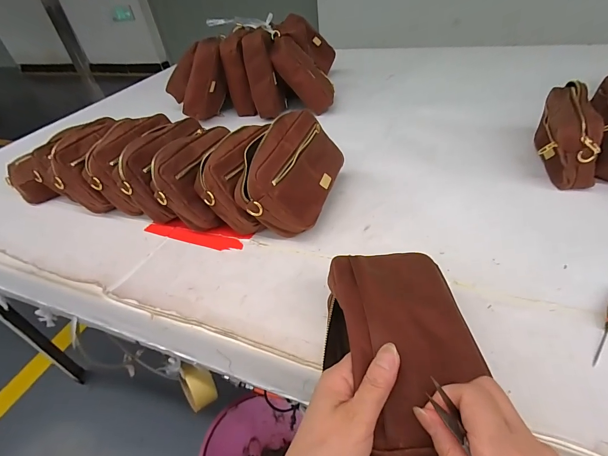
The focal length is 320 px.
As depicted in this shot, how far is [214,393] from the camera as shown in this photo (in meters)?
0.579

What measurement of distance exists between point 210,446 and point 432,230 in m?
0.656

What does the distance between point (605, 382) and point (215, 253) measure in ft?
1.538

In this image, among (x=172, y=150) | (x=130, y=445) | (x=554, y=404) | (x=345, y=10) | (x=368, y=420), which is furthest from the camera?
(x=345, y=10)

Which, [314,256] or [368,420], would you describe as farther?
[314,256]

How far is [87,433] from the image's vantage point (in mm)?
1291

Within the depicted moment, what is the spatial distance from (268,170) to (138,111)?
3.605 ft

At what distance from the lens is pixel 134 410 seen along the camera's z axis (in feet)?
4.639

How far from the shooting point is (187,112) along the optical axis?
2.837 feet

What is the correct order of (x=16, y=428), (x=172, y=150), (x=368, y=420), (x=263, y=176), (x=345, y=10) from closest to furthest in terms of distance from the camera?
(x=368, y=420) → (x=263, y=176) → (x=172, y=150) → (x=16, y=428) → (x=345, y=10)

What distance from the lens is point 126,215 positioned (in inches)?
23.56

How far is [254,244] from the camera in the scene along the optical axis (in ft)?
1.646

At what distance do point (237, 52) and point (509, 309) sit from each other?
788mm

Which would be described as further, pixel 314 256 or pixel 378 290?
pixel 314 256

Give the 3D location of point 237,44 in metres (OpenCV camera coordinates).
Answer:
(-0.164, -0.448, 0.793)

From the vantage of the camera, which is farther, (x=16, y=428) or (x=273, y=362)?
(x=16, y=428)

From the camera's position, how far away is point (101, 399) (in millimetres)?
1312

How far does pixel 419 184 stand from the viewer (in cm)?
56.2

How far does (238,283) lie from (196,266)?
0.078 metres

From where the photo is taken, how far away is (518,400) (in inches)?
11.83

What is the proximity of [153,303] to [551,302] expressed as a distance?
0.479 m

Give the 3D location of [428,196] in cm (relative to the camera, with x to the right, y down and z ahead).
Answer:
(20.9, -5.3, 54.3)

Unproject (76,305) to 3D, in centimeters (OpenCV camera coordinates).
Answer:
(-35.6, 12.1, 50.8)
